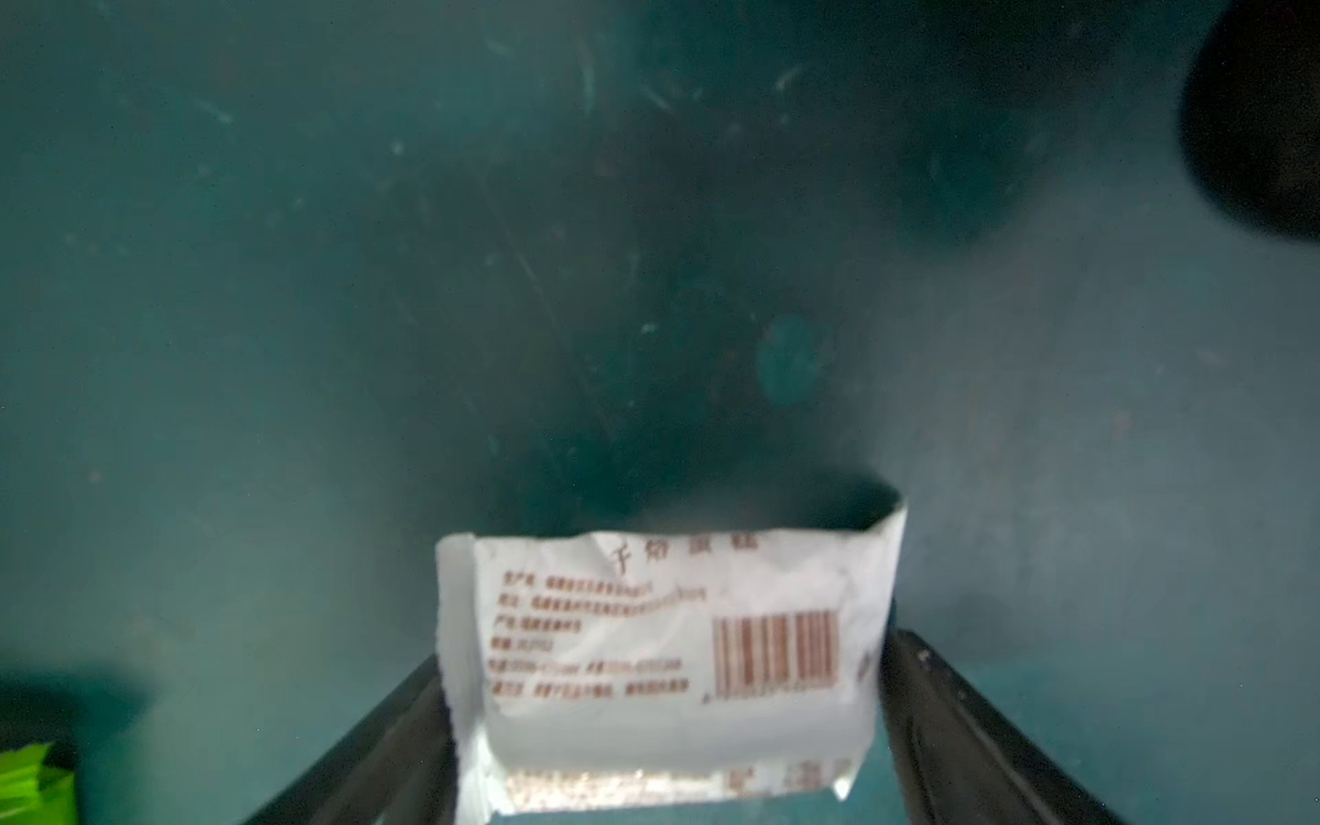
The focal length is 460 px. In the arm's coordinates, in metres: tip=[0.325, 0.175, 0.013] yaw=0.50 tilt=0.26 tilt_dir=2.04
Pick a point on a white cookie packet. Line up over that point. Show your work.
White cookie packet: at (665, 643)
Spot straight below the gripper: (669, 668)
Error right in the picture ≈ -0.002 m
Error up in the picture ≈ 0.013 m
Picture right, in the arm's axes = (cos(yaw), sin(yaw)) = (cos(0.50), sin(0.50)) = (0.878, 0.479)
Picture up, in the arm's axes = (-sin(yaw), cos(yaw)) = (-0.479, 0.878)
Move = error right × picture right + error up × picture up = -0.002 × (0.878, 0.479) + 0.013 × (-0.479, 0.878) = (-0.008, 0.010) m
New position = tip + move = (0.325, 0.175) + (-0.008, 0.010) = (0.317, 0.185) m
Distance to move = √((-0.008)² + 0.010²) = 0.013 m
Lined up already (within 0.02 m)? 0.013 < 0.02, so yes
